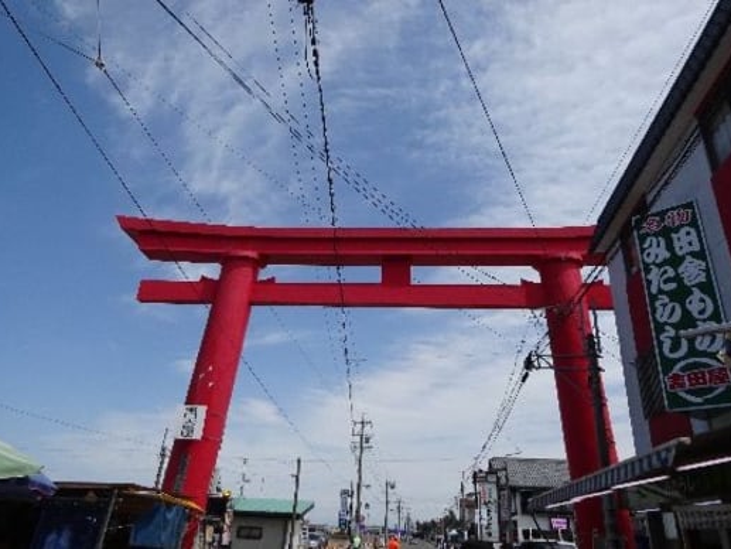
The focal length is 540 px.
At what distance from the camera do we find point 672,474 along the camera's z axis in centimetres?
747

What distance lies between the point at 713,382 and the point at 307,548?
39.0m

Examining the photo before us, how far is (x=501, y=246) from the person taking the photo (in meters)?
13.4

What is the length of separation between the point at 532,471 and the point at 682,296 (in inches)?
1371

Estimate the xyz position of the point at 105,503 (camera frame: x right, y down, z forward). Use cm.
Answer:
(-373, 327, 760)

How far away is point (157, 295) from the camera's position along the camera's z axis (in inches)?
533

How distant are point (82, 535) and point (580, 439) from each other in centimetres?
952

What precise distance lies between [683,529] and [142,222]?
1287cm

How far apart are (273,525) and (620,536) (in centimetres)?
2138

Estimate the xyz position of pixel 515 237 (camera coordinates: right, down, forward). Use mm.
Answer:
(3640, -916, 13322)

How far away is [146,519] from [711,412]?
895 cm

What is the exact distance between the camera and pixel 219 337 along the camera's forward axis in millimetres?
12694

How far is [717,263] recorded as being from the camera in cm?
798

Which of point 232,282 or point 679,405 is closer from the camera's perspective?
point 679,405

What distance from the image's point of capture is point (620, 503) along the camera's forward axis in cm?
1015

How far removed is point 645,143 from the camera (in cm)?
967

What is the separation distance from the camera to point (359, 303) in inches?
522

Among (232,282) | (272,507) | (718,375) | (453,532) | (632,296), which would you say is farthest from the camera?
(453,532)

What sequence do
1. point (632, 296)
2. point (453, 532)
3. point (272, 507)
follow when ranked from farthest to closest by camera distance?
1. point (453, 532)
2. point (272, 507)
3. point (632, 296)

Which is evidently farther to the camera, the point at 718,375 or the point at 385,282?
the point at 385,282

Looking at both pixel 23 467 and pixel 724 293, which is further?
pixel 724 293

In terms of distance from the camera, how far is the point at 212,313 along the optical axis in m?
13.1

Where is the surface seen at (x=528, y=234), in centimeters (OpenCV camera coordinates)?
(394, -98, 1331)
